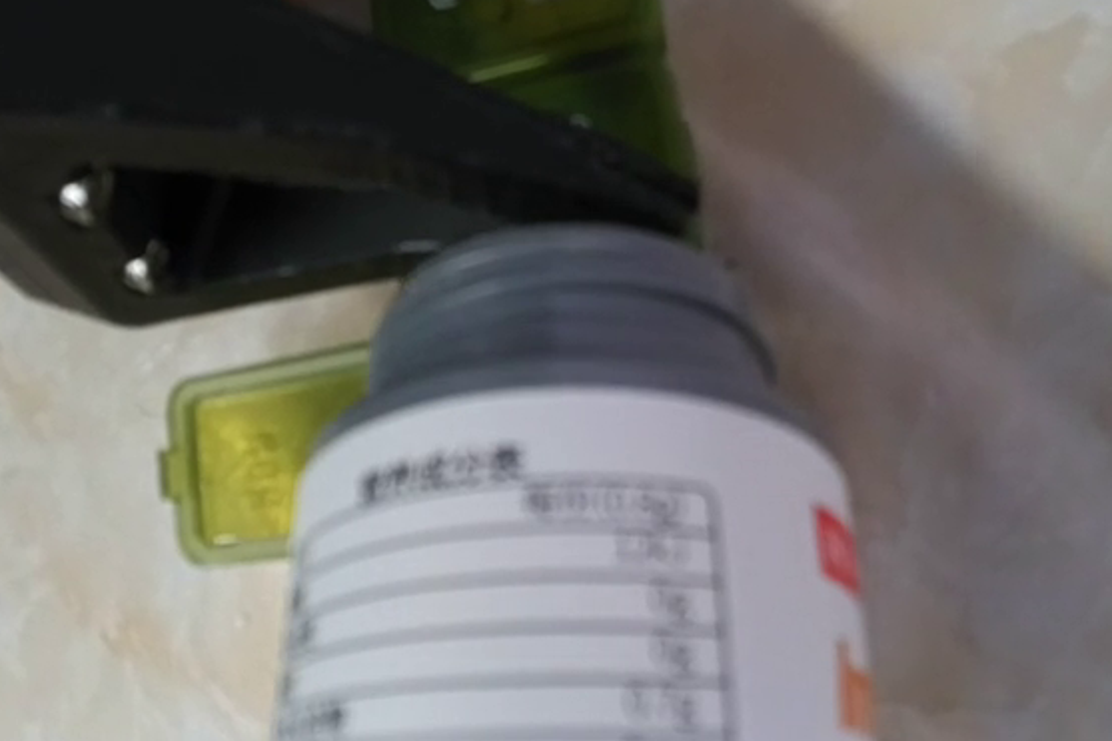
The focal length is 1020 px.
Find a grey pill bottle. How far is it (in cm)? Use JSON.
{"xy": [567, 508], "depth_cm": 6.7}
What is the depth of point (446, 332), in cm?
8.7
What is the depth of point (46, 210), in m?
0.099
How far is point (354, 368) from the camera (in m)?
0.136
